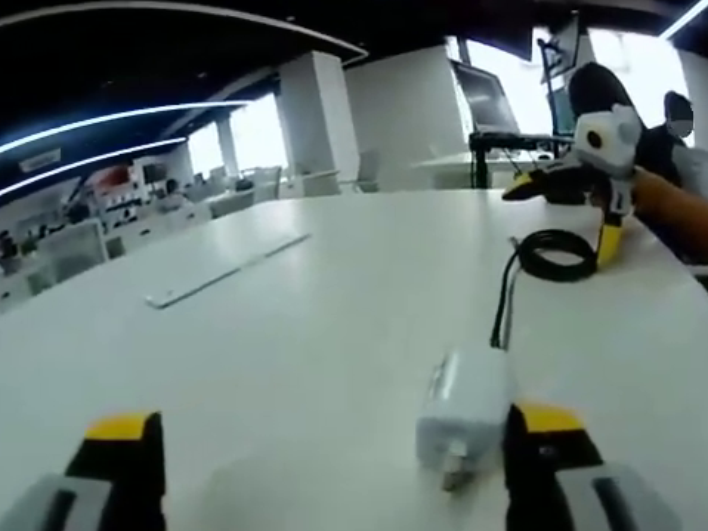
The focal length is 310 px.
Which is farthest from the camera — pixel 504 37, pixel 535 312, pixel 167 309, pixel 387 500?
pixel 504 37

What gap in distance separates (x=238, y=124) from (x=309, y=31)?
326.6cm

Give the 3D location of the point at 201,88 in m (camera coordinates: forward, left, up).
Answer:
(4.071, 2.425, 2.934)

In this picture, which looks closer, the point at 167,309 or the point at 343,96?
the point at 167,309

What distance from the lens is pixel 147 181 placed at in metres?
4.210

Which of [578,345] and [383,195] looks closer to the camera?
[578,345]

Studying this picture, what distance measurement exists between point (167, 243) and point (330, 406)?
2.482 ft

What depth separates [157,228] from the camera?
195.9 cm

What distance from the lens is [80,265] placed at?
1323mm

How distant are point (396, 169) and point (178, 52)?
3753 millimetres

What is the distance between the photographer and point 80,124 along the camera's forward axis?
2.993m

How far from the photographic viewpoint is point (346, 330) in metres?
0.231

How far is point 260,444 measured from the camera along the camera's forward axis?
0.134 metres

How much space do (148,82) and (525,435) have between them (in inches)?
192.15

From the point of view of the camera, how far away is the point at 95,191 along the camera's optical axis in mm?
3951

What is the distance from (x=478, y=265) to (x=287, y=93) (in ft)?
15.519

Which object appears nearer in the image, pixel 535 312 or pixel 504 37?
pixel 535 312

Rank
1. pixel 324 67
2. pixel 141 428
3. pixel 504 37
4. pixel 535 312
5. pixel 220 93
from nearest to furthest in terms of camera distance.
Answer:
pixel 141 428 → pixel 535 312 → pixel 504 37 → pixel 324 67 → pixel 220 93

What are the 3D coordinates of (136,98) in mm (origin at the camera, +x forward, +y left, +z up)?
(3357, 3207, 2563)

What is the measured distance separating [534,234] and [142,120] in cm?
634.0

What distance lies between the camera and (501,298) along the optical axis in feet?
0.758

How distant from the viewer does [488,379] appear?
10.8 cm

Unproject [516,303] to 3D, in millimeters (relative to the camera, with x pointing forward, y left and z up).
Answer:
(225, -130, -30)
